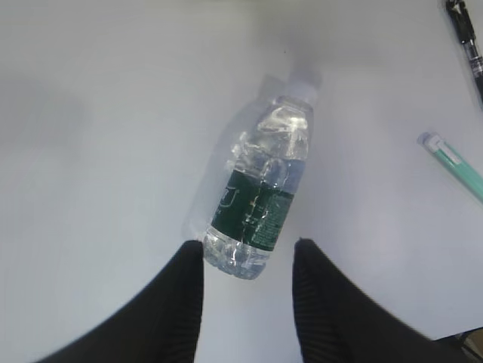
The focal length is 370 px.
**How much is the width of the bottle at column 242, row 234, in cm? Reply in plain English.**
The true width of the bottle at column 242, row 234 is 5.7 centimetres.

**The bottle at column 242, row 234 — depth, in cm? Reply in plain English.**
Along the camera's viewing axis, the bottle at column 242, row 234 is 30.4 centimetres out.

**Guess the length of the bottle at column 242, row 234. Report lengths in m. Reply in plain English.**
Tip to tip, the bottle at column 242, row 234 measures about 0.194 metres.

